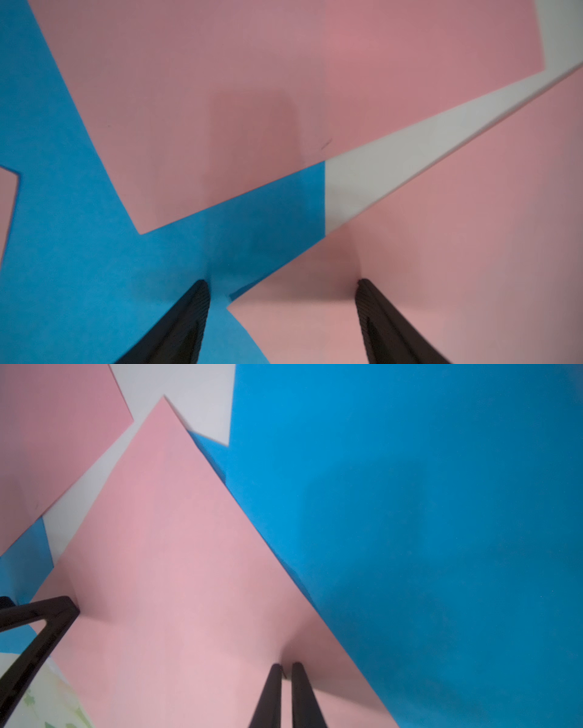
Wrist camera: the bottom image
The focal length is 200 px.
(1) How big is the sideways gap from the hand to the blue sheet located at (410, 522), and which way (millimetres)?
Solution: 48 mm right
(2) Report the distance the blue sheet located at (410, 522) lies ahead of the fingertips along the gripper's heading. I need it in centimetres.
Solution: roughly 1.4 cm
